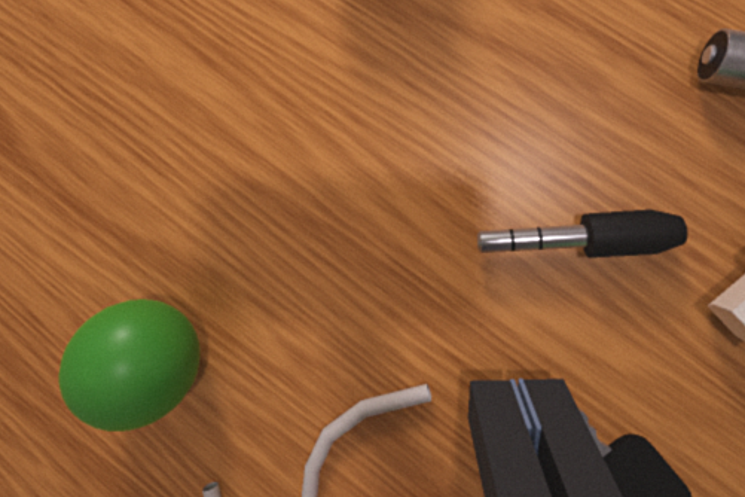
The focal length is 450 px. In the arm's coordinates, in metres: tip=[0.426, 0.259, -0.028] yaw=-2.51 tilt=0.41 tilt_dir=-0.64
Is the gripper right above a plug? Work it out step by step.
Plug: pixel (595, 235)
Spot straight below the gripper: (509, 385)
Offset right in the image ≈ 0.022 m
Offset up in the image ≈ 0.045 m
Image right, in the arm's axes = (cos(yaw), sin(yaw)) = (cos(-2.51), sin(-2.51)) = (-0.807, -0.590)
Image up, in the arm's axes = (-sin(yaw), cos(yaw)) = (0.590, -0.807)
Move = offset right · image right + offset up · image up = 0.022 · (-0.807, -0.590) + 0.045 · (0.590, -0.807) = (0.009, -0.049) m
Goal = tip + move = (0.426, 0.259) + (0.009, -0.049) = (0.435, 0.210) m
Length of the move = √(0.009² + (-0.049)²) = 0.050 m
Lined up (within 0.02 m)? 0.050 ≥ 0.02, so no
